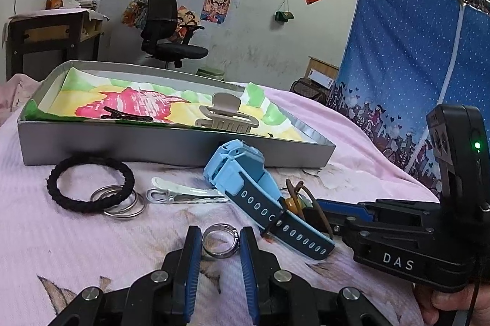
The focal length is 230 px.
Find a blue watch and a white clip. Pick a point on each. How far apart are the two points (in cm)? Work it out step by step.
Blue watch: at (236, 171), depth ≈ 15.2 cm
White clip: at (166, 192), depth ≈ 13.8 cm
Gap across the image ≈ 4.6 cm
Depth gap = 15.2 - 13.8 = 1.4 cm
Total distance = √(gap across the image² + depth gap²) = √(4.6² + 1.4²) = 4.8 cm
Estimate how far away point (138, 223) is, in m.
0.112
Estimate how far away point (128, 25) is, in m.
1.612
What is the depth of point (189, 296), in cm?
7.2
